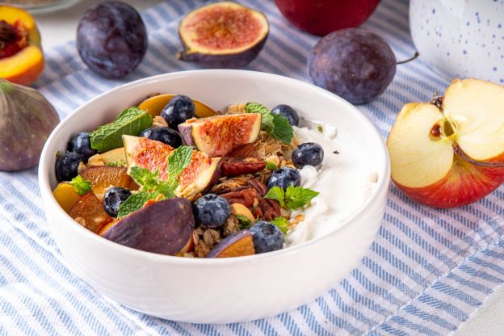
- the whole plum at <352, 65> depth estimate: 587 millimetres
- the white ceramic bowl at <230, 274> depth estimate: 411 millimetres
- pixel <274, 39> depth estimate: 675 millimetres
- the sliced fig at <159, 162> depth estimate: 478 millimetres
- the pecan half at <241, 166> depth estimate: 477 millimetres
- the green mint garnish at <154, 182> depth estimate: 448 millimetres
